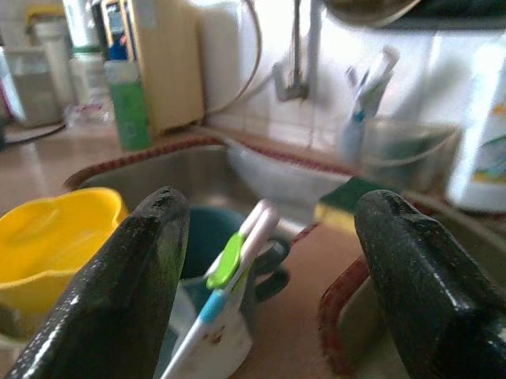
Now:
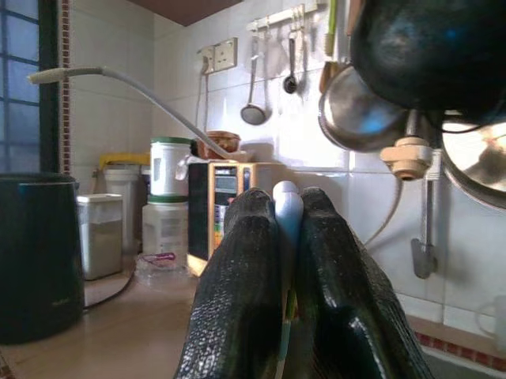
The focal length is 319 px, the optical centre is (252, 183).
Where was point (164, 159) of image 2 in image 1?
[75, 5]
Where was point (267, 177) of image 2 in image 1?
[149, 9]
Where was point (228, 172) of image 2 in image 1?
[115, 8]
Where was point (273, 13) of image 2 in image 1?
out of view
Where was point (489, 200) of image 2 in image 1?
[339, 13]
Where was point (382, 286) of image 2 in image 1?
on the gripper
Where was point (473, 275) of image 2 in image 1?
[334, 98]
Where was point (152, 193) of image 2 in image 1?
[75, 44]
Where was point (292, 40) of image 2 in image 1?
out of view
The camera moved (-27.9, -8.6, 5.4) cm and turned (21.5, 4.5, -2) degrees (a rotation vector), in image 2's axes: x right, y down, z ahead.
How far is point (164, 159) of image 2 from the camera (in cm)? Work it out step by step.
Same point in image 1: (75, 5)
Lens distortion: small
Corrected for the turn = (75, 5) rotated by (-21.5, -4.5, 2) degrees = (70, 130)
Parallax in x = 70 - 164 = -94 px
Pixels from centre = 70 - 252 = -182 px
Depth = (focal length * move right - pixels from centre * move ahead) / parallax = (319 * (-27.9) - (-182) * 5.4) / (-94) = (-8900.1 - (-982.8)) / (-94) = -7917.3 / (-94) = 84.2 cm
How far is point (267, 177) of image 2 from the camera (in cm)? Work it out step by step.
Same point in image 1: (149, 9)
Lens distortion: small
Corrected for the turn = (149, 9) rotated by (-21.5, -4.5, 2) degrees = (138, 137)
Parallax in x = 138 - 267 = -129 px
Pixels from centre = 138 - 252 = -114 px
Depth = (focal length * move right - pixels from centre * move ahead) / parallax = (319 * (-27.9) - (-114) * 5.4) / (-129) = (-8900.1 - (-615.6)) / (-129) = -8284.5 / (-129) = 64.2 cm
